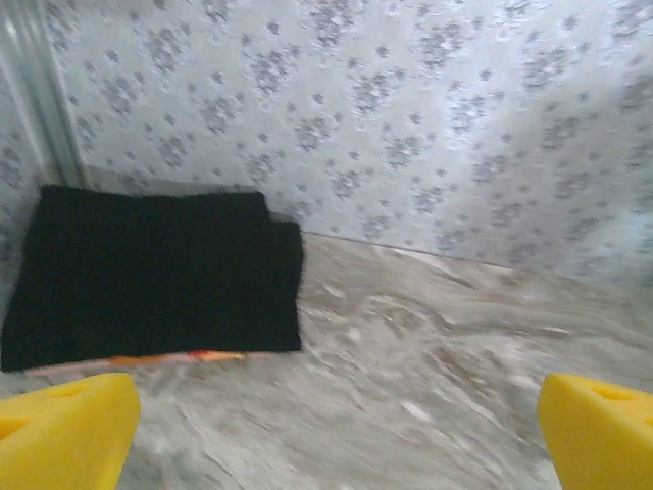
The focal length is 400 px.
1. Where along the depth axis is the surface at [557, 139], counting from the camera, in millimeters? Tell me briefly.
The camera sees the surface at [557, 139] at a depth of 479 mm.
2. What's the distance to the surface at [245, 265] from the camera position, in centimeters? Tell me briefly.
The surface at [245, 265] sits 46.3 cm from the camera.
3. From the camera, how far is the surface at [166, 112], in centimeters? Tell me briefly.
From the lens, the surface at [166, 112] is about 48.2 cm away.
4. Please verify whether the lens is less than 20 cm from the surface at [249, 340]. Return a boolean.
False
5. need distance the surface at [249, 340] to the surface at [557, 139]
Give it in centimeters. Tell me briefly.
As the crow flies, the surface at [249, 340] to the surface at [557, 139] is 42.8 cm.
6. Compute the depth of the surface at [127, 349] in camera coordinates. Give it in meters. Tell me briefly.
Looking through the camera, the surface at [127, 349] is about 0.384 m away.
